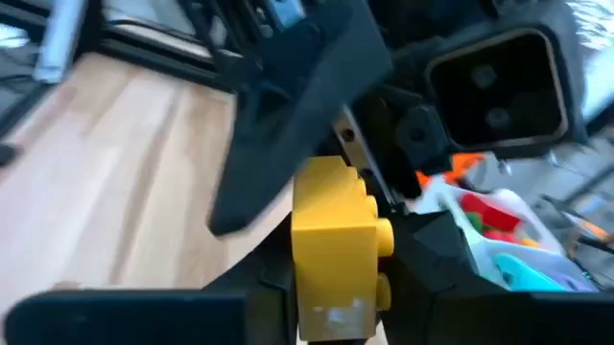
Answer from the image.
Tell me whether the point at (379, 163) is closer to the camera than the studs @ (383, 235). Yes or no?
No.
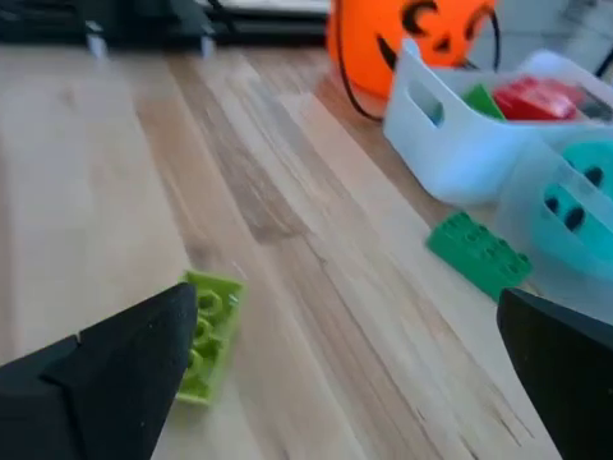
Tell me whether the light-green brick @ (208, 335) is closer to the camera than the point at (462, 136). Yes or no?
Yes.
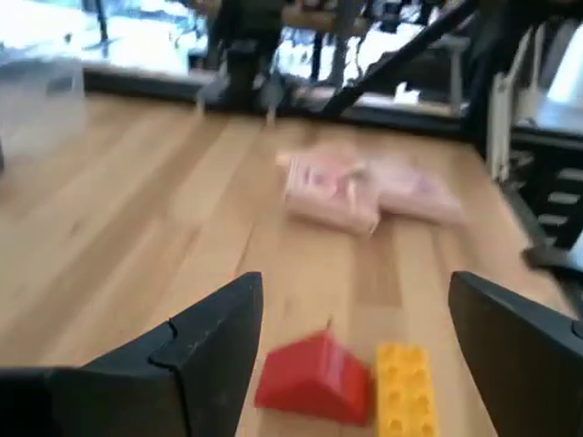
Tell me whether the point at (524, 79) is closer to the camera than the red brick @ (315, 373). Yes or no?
No.
